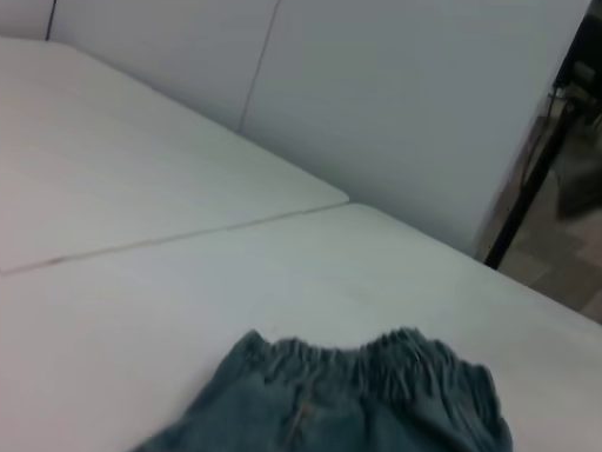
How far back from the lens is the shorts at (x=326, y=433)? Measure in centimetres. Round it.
38 cm
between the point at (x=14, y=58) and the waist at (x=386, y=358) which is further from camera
the point at (x=14, y=58)
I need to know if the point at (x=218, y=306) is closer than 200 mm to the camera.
no
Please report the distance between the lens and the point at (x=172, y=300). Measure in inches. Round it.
21 in
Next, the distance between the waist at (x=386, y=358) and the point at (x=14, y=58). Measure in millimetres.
829 mm
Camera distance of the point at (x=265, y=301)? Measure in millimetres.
583 mm
